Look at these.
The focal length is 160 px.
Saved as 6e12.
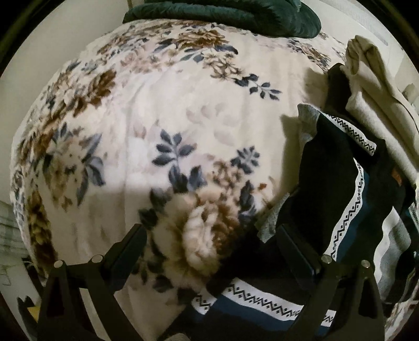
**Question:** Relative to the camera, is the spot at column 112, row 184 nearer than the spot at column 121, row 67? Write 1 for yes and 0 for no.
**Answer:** 1

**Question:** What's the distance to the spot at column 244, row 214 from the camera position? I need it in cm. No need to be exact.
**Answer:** 17

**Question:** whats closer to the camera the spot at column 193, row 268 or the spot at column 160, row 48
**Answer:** spot at column 193, row 268

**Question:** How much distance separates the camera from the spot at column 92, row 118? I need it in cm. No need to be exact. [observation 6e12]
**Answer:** 21

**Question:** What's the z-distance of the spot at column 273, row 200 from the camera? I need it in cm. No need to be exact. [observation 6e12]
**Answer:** 17

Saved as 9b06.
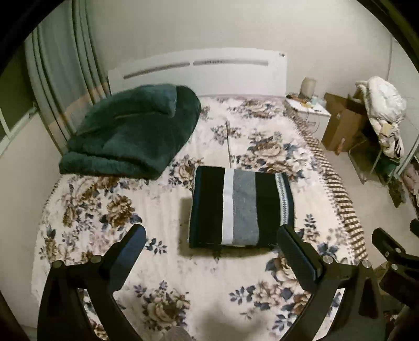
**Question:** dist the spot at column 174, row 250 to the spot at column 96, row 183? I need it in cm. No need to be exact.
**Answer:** 59

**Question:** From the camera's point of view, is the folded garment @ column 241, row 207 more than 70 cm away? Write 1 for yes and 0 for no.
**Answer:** 0

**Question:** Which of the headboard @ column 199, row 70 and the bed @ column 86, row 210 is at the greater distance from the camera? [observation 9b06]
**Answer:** headboard

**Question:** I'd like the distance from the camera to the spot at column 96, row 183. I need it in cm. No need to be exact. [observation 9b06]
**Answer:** 72

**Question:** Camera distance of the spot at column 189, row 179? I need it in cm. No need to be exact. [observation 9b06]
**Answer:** 71

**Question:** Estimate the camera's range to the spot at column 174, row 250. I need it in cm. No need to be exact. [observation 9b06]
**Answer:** 51

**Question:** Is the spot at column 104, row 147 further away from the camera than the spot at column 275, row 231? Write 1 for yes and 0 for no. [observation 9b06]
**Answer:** 1

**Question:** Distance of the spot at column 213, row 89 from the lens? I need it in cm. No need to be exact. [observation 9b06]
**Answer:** 135

